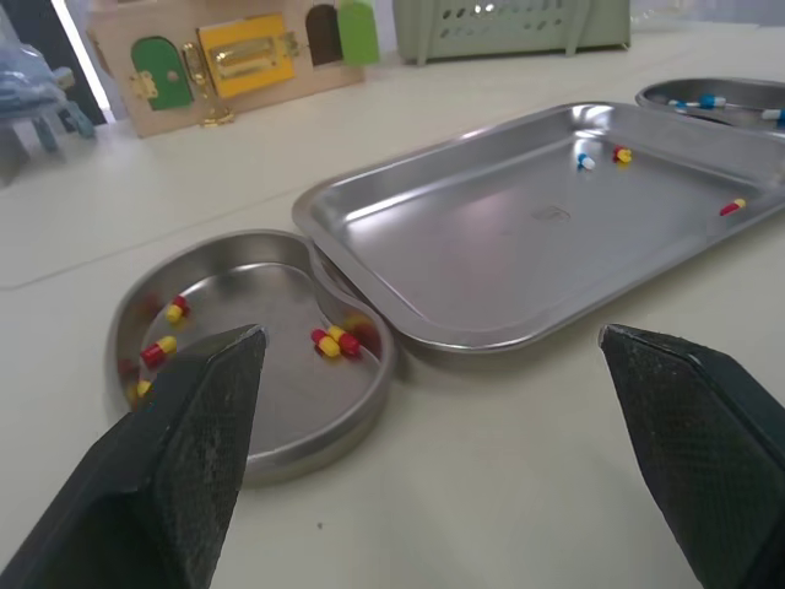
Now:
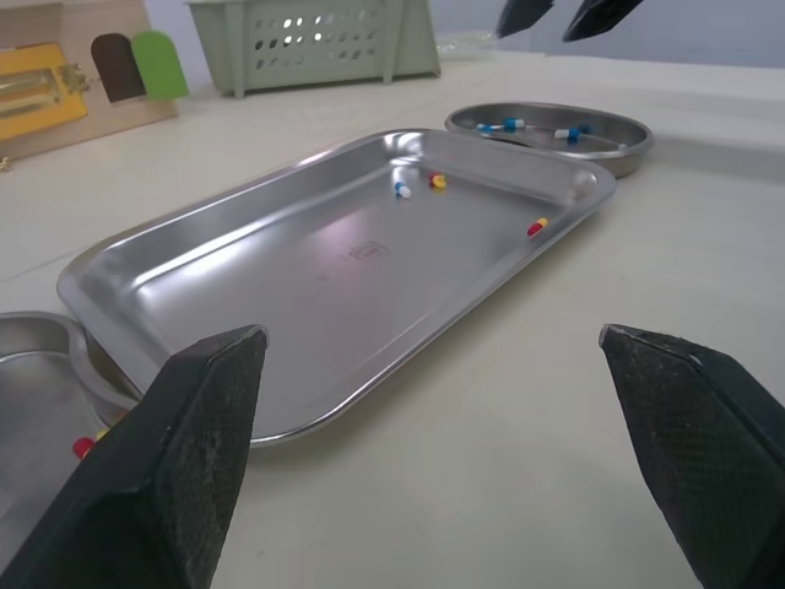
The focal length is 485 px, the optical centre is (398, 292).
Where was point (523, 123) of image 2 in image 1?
[723, 101]
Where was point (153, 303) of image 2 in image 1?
[359, 237]
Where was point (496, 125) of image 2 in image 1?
[691, 102]
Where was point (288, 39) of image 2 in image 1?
[477, 9]
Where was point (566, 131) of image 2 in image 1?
[776, 112]
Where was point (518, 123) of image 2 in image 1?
[717, 101]
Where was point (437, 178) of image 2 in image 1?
[622, 152]
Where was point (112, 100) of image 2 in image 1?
[315, 64]
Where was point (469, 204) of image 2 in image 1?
[655, 180]
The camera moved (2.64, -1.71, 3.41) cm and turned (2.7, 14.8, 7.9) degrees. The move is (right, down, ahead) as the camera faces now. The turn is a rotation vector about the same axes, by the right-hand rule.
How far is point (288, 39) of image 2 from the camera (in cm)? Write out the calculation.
Same point in image 1: (477, 9)
Lens distortion: small
Without the rotation = (477, 9) rotated by (-2.7, -14.8, -7.9) degrees = (314, 39)
Parallax in x = 314 - 288 = 26 px
Pixels from centre = 314 - 398 = -84 px
Depth = (focal length * move right - pixels from centre * move ahead) / parallax = (485 * 2.64 - (-84) * 3.41) / 26 = (1280.4 - (-286.44)) / 26 = 1566.84 / 26 = 60.3 cm
